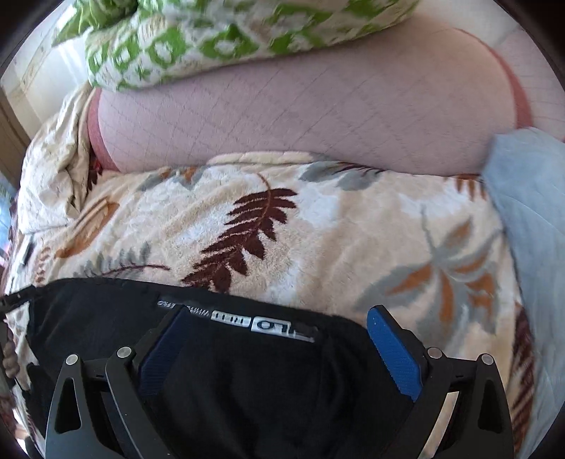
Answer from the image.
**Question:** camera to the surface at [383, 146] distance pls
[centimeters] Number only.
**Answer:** 21.1

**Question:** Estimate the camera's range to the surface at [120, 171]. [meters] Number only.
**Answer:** 0.289

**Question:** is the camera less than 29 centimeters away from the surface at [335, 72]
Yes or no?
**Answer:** Yes

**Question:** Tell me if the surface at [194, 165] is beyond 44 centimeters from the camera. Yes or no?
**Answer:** No

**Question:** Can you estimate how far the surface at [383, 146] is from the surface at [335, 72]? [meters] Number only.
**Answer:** 0.101

